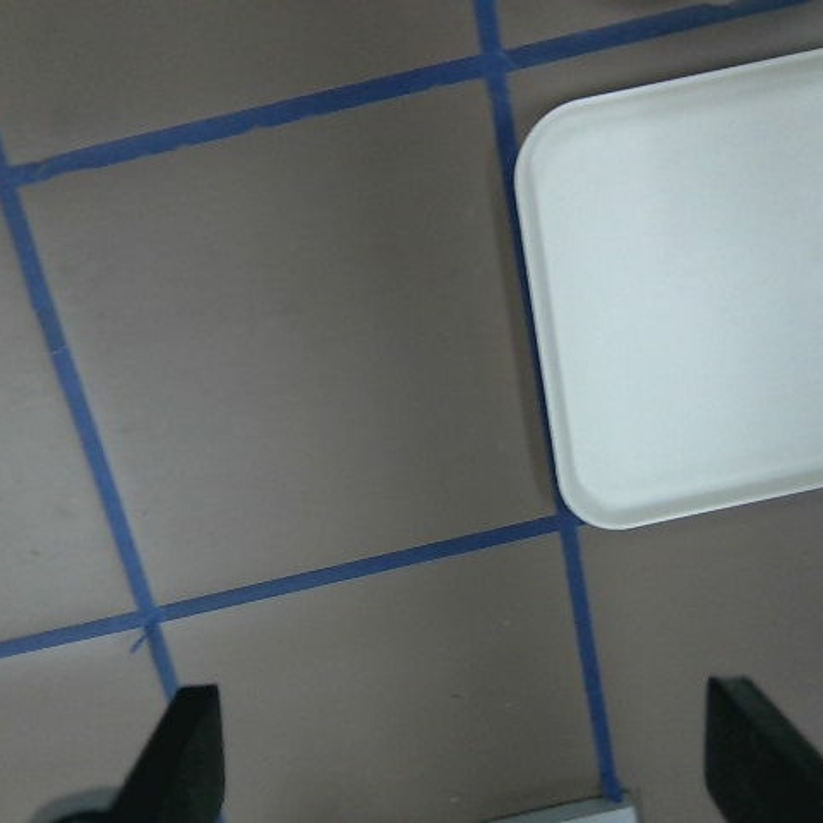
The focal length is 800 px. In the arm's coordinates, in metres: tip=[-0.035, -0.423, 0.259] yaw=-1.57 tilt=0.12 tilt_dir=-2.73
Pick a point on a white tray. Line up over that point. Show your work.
White tray: at (732, 230)
Where the gripper would land: (397, 410)
Offset right in the image: about 0.172 m
Offset up in the image: about 0.088 m
Image right, in the arm's axes = (cos(yaw), sin(yaw)) = (cos(-1.57), sin(-1.57)) = (0.001, -1.000)
Image up, in the arm's axes = (-sin(yaw), cos(yaw)) = (1.000, 0.001)
Move = offset right * image right + offset up * image up = 0.172 * (0.001, -1.000) + 0.088 * (1.000, 0.001) = (0.088, -0.172) m
New position = tip + move = (-0.035, -0.423) + (0.088, -0.172) = (0.053, -0.595) m
Distance to move = sqrt(0.088^2 + (-0.172)^2) = 0.193 m
Lined up before moving (within 0.02 m)? 0.193 >= 0.02, so no
